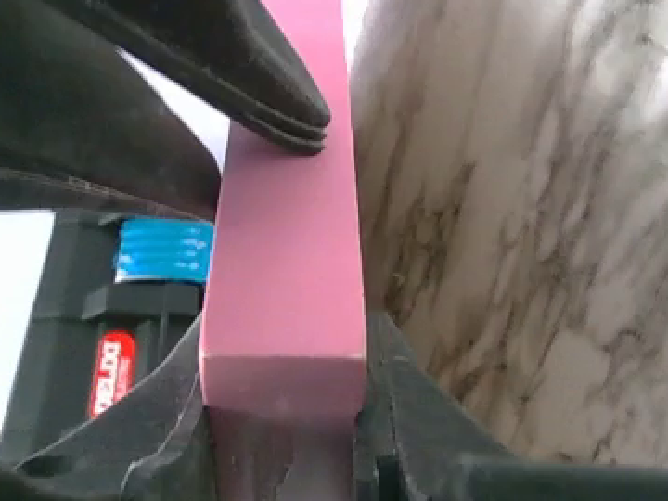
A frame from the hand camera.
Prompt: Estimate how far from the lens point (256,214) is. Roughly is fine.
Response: 11 cm

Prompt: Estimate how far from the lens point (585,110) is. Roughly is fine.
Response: 24 cm

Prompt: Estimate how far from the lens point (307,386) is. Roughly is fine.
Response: 10 cm

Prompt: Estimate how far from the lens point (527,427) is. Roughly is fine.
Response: 24 cm

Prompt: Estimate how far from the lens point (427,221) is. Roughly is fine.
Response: 35 cm

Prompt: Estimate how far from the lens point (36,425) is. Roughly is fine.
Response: 47 cm

